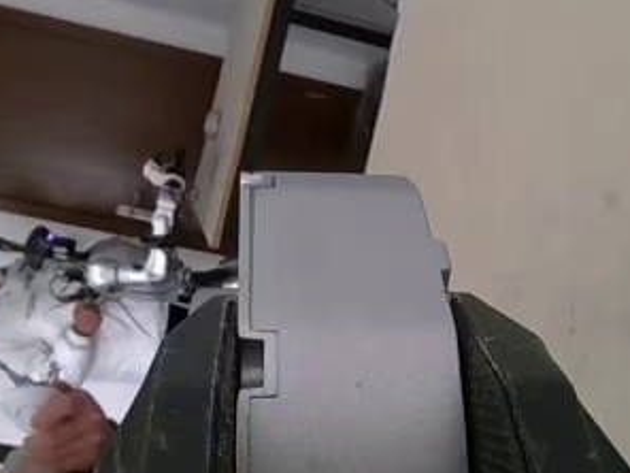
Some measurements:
**Question:** Which object, the spot at pixel (158, 410) or the spot at pixel (292, 222), has more distance to the camera?
**Answer:** the spot at pixel (292, 222)

**Question:** Is it more than 40 mm from the camera to the spot at pixel (196, 327)?
**Answer:** yes

**Question:** Tell me the distance between the camera and the grey cylinder at (341, 437). Roughly is fine.
**Answer:** about 82 mm

**Question:** How far are the grey cylinder at (341, 437) and the spot at pixel (228, 310) from each other? Roughly is fine.
**Answer:** about 19 mm

**Question:** Between the spot at pixel (192, 446) and the spot at pixel (237, 399), how far is it? Roughly is fine.
**Answer:** about 12 mm

**Question:** Measure the straight-line distance from the spot at pixel (233, 365) to the spot at pixel (196, 327). Roughly is fine.
**Answer:** about 7 mm

